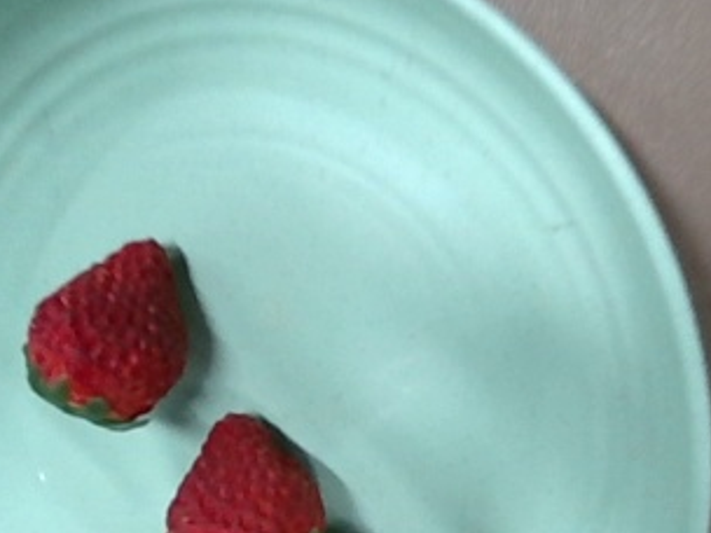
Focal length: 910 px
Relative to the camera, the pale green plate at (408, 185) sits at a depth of 17.6 cm.
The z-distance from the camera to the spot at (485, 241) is 17.2 cm.
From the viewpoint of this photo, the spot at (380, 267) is 18.1 cm away.
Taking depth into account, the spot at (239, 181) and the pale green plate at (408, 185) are 3.6 cm apart.
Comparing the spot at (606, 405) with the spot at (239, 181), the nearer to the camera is the spot at (606, 405).
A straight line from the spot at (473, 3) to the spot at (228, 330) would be 8.5 cm long.
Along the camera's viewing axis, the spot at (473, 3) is 15.2 cm out.
